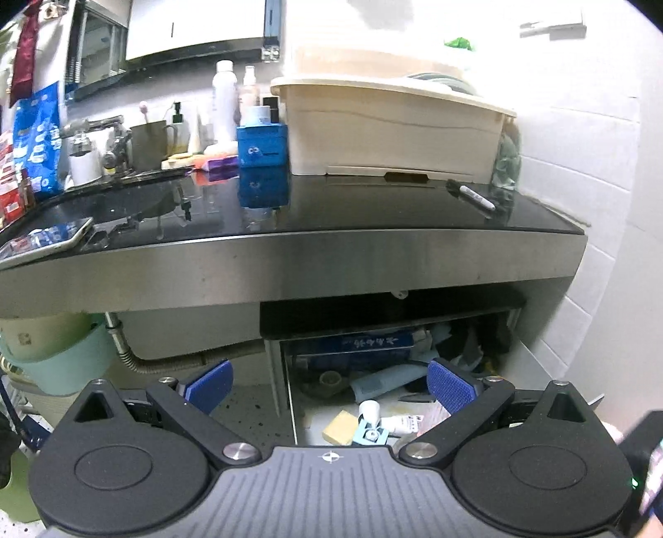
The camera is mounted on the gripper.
- quick q: point column 525, row 383 under 0.18 m from the cam? Answer yes or no.
- no
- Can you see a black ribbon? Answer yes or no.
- no
- Say the depth of the black countertop at column 332, row 215. Tell me briefly. Not visible? Then just say "none".
- Depth: 0.305 m.
- What distance separates the tap from the camera? Tell me briefly. Not visible? Then just say "none".
- Close to 0.494 m.
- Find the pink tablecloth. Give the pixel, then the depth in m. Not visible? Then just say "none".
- none
